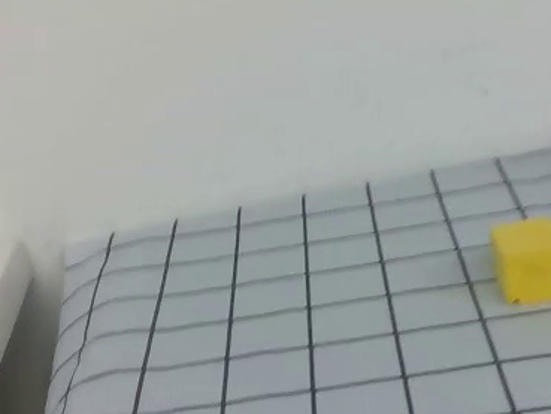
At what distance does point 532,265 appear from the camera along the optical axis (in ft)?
1.62

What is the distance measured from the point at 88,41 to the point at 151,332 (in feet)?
0.69

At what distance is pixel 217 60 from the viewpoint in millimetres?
644

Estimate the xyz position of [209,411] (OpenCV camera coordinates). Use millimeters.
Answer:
(-34, 107, 468)

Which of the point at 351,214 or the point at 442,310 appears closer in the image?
the point at 442,310

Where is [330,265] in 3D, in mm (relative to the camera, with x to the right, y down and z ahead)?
(36, 38, 586)

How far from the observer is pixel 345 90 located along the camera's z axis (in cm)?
65.9

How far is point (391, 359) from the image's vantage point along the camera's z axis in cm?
48.1

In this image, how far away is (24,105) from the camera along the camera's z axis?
0.65 metres

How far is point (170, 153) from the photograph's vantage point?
0.67 metres

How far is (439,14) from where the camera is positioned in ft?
2.10

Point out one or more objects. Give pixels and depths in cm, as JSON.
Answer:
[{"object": "yellow cube", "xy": [530, 259], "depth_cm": 49.2}]

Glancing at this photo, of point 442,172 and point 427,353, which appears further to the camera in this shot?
point 442,172

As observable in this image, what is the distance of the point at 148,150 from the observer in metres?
0.67

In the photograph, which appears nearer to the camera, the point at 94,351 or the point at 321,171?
the point at 94,351

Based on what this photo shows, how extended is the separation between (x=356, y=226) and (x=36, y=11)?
256 mm

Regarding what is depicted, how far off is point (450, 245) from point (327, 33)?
0.17 m

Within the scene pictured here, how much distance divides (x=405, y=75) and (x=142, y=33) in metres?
0.19
